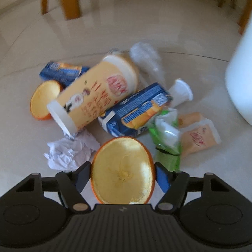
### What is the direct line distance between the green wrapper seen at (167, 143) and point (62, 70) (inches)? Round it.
9 in

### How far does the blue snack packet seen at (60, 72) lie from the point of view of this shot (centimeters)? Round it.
24 cm

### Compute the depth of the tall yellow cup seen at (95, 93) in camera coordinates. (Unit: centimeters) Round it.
17 cm

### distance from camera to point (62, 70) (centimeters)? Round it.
24 cm

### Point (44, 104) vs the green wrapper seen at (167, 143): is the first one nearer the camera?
no

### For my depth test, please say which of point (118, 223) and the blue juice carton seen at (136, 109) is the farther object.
the blue juice carton seen at (136, 109)

